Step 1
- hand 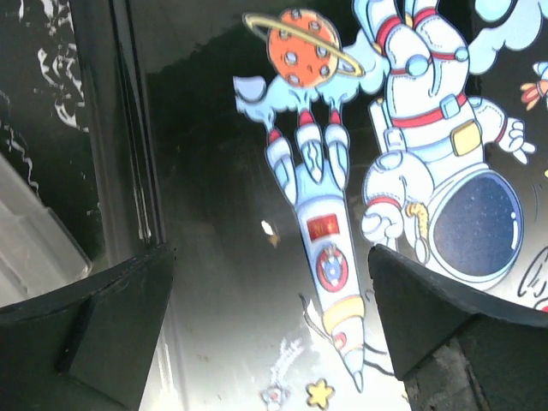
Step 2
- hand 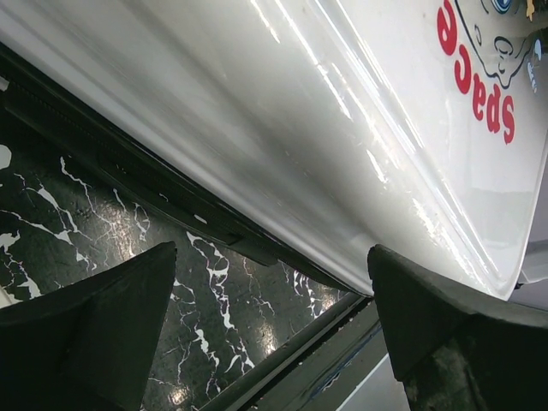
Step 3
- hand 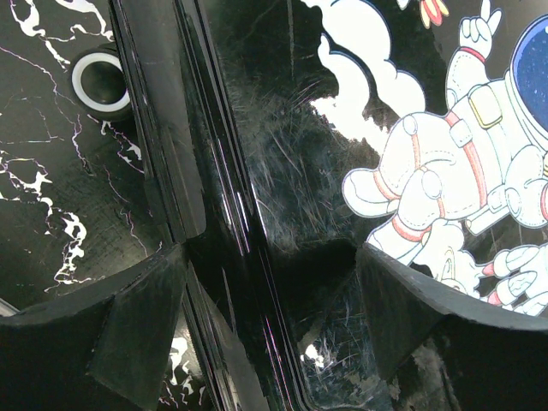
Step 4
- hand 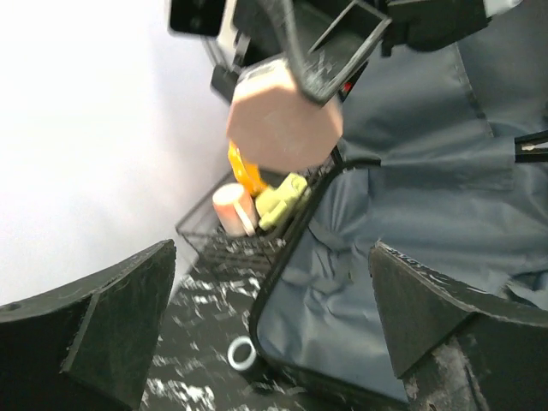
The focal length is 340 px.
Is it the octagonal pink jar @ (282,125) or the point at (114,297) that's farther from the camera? The more distant is the octagonal pink jar @ (282,125).
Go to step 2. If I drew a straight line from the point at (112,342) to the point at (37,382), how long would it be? Roughly 2.8 cm.
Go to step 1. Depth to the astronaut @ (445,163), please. It's about 19.3 cm away.
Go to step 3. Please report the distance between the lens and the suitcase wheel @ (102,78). 28.4 cm.
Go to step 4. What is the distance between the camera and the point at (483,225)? The camera is 54.5 cm from the point at (483,225).
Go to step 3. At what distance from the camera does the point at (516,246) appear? About 18.0 cm.
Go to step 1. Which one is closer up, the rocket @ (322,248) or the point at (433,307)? The point at (433,307) is in front.
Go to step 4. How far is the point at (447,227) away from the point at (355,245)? My estimate is 15.8 cm.
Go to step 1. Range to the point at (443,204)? Looks like 19.3 cm.
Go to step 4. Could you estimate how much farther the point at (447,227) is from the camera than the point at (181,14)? Roughly 32.2 cm farther from the camera.
